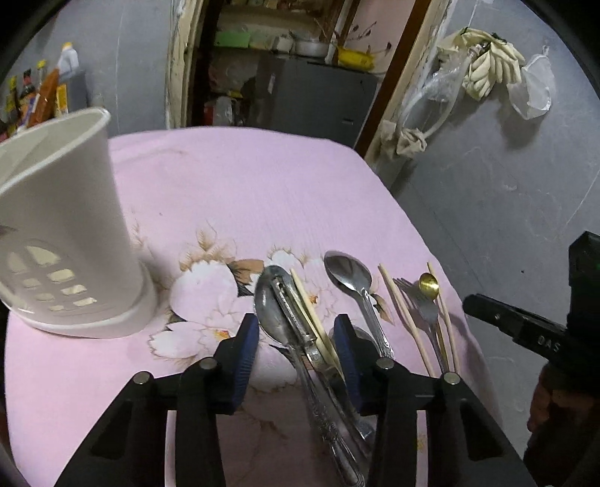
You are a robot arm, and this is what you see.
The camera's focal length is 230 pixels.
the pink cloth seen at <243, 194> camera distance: 231 mm
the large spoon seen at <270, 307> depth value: 161 mm
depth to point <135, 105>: 412 mm
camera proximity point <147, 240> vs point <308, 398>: point <308, 398>
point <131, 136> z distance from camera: 263 mm
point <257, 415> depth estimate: 112 mm
